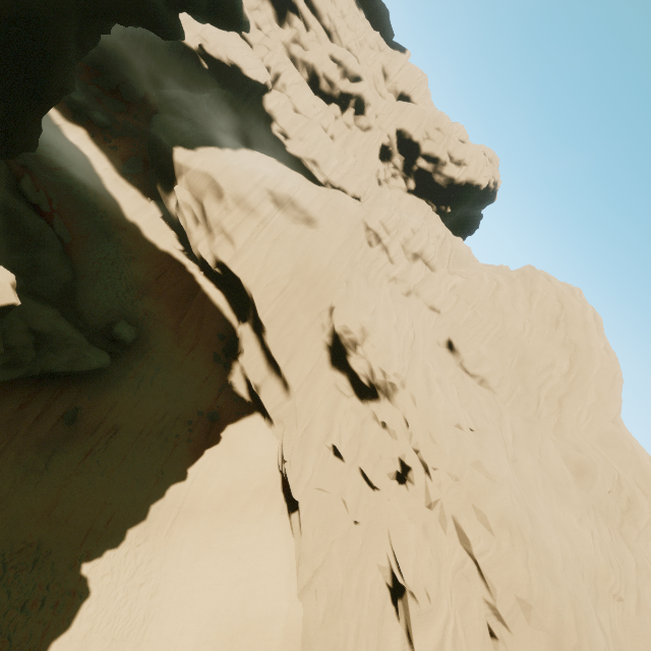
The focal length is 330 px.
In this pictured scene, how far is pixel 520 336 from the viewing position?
24750 mm

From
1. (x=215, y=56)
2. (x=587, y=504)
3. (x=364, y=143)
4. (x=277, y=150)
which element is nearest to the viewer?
(x=587, y=504)

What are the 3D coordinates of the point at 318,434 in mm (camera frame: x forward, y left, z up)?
(20297, 412, -6818)

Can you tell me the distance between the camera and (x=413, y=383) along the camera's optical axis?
21609mm

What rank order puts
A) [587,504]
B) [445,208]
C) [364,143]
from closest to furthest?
[587,504] → [364,143] → [445,208]

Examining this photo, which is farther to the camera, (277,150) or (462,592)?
(277,150)

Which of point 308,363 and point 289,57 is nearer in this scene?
point 308,363

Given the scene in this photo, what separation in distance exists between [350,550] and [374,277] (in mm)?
18440

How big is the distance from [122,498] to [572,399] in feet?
94.1

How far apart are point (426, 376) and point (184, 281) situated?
18597 millimetres

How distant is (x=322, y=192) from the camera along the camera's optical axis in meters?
26.2

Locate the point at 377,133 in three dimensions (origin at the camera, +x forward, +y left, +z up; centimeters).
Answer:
(3375, -543, 1988)

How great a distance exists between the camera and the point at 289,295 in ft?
75.9

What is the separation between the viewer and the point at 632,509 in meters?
19.4

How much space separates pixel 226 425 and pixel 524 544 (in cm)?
1730

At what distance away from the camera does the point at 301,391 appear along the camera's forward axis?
21453 mm

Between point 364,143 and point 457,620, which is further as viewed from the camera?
point 364,143

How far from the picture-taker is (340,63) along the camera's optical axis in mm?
32656

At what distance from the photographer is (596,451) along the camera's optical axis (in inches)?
853

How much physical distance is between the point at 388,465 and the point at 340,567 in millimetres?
5663

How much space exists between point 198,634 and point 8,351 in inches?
552

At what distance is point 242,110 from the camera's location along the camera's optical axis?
99.6 feet

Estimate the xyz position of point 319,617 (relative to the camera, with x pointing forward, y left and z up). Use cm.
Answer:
(1477, 25, -1327)
